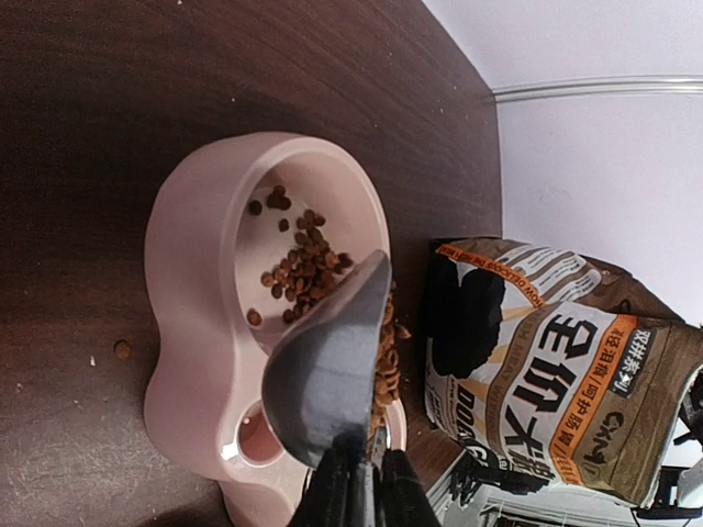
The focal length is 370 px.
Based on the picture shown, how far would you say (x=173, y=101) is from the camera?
0.166m

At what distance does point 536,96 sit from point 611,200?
0.290m

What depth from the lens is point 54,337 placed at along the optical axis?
0.403ft

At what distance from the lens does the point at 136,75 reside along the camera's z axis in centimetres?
14.6

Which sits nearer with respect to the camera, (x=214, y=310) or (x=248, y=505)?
(x=214, y=310)

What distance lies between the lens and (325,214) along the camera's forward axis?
0.245m

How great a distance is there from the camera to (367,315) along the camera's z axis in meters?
0.109

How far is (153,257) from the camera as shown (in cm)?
16.0

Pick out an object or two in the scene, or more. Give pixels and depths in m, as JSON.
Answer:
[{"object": "pet food", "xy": [302, 269], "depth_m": 0.237}, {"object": "scoop", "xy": [330, 373], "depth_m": 0.096}]

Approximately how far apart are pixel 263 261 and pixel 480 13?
54.6cm

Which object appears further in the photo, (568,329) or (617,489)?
(568,329)

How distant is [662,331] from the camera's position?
203mm

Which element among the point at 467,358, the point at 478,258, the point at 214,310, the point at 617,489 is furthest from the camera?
the point at 478,258

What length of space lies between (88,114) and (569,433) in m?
0.348

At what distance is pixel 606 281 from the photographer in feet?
0.967

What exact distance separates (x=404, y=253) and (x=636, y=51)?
2.114ft

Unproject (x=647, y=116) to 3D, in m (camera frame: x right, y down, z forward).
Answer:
(0.623, -0.342, 0.588)

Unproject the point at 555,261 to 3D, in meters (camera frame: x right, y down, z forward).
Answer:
(0.191, -0.012, 0.330)
